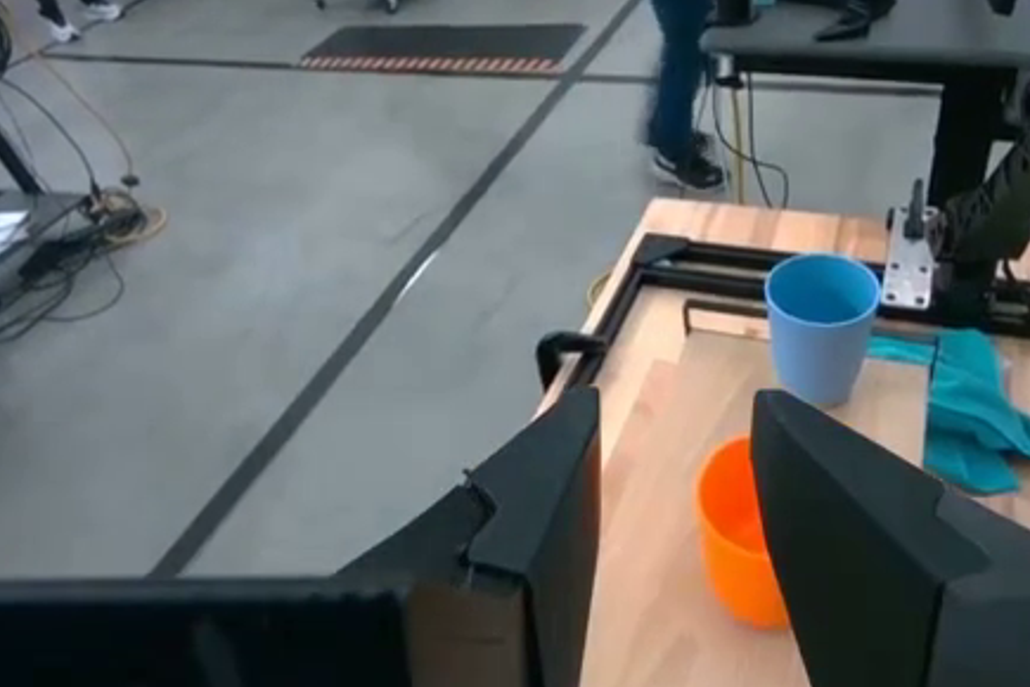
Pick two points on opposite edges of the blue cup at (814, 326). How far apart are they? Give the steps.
True span ≈ 7.0 cm
Endpoints: (770, 318), (870, 338)
Span in the image = sqrt((870 - 770)^2 + (338 - 318)^2) = 102 px
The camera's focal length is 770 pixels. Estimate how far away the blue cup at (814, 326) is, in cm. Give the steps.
Distance from the camera = focal length * true span / span in the image = 770 * 7.0 / 102 = 52.8 cm
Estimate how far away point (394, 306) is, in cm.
236.4
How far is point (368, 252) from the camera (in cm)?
260.2
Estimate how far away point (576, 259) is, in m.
2.43
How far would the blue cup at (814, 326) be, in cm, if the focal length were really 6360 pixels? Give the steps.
Distance from the camera = focal length * true span / span in the image = 6360 * 7.0 / 102 = 436.5 cm
